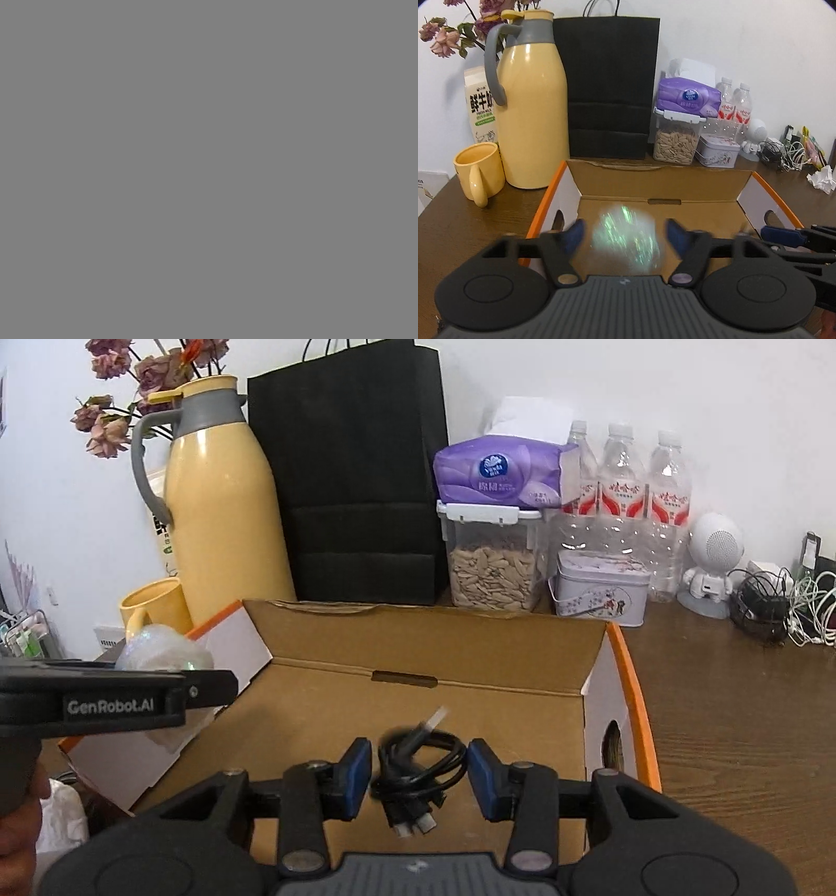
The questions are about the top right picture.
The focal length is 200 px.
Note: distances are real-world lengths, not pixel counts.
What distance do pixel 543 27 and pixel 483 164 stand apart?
0.243 meters

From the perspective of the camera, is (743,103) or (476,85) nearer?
(476,85)

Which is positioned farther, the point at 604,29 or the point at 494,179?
the point at 604,29

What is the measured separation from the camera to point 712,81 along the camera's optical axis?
389 mm

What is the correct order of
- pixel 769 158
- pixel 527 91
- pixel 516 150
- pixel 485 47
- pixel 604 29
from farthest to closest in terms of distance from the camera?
pixel 769 158, pixel 604 29, pixel 516 150, pixel 527 91, pixel 485 47

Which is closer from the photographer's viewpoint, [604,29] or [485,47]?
[485,47]

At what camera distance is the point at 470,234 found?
215 mm

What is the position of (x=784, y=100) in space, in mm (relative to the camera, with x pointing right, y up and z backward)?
(563, 263, -484)

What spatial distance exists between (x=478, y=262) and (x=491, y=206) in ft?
0.905

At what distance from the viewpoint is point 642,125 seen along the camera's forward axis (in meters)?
0.420

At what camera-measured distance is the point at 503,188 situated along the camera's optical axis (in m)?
0.318

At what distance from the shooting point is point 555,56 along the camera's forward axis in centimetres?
26.4

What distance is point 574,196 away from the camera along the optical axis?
28.4 cm

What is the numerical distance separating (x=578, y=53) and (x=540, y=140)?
0.210m

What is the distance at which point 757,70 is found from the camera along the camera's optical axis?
0.441 metres

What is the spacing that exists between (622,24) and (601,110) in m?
0.199

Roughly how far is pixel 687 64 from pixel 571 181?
37.6 centimetres

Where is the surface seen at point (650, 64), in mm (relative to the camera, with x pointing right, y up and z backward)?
(50, 224, -348)

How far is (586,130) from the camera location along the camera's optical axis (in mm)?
426

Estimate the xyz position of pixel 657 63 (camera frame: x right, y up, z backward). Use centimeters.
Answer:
(8.2, 28.9, -44.6)

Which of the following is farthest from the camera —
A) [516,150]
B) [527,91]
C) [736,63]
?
[736,63]

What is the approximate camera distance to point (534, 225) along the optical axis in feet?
0.538

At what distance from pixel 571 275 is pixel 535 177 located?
0.290 meters
